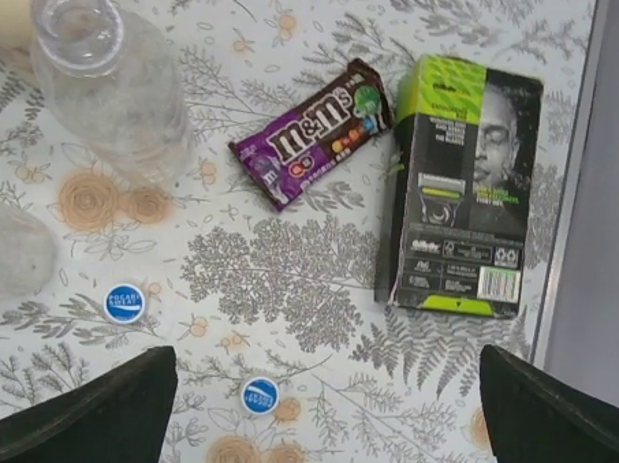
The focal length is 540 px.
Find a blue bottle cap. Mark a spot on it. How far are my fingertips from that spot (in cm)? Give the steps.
Where the fingertips would meet: at (326, 357), depth ≈ 14.9 cm
Blue bottle cap: at (126, 299), depth ≈ 37.9 cm
Ahead = object depth − fingertip depth = 37.9 − 14.9 = 23.0 cm
Right of the fingertips ≈ -14.3 cm
Down from the fingertips ≈ -1.1 cm
Total distance = √(ahead² + right² + down²) = √(23.0² + (-14.3)² + (-1.1)²) = 27.1 cm
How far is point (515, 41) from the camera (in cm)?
45.2
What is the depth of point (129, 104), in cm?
23.2
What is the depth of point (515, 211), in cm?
39.7
